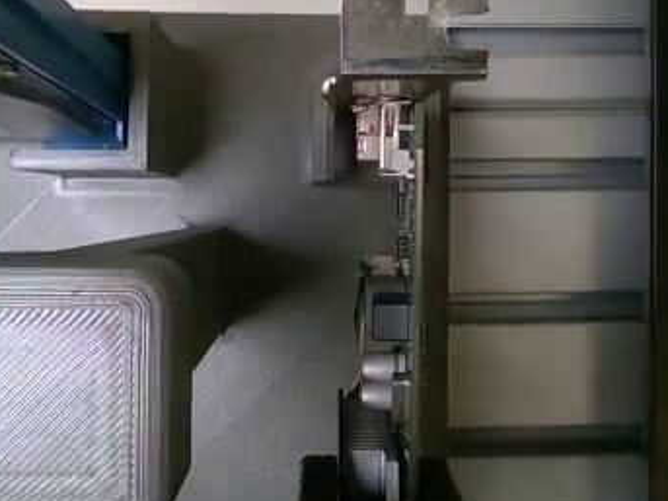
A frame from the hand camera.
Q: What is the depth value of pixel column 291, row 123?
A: 216 mm
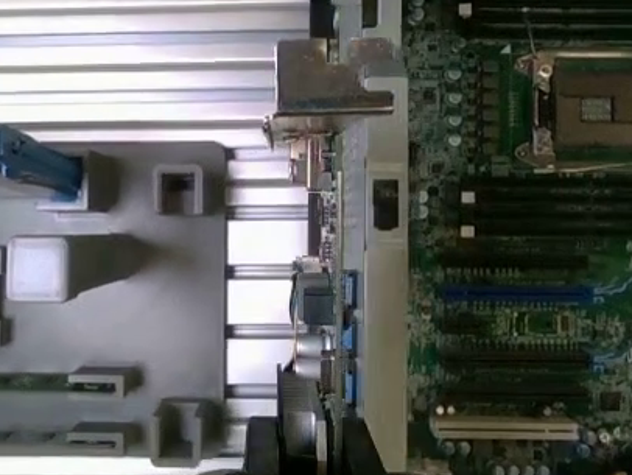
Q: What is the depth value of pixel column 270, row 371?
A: 405 mm
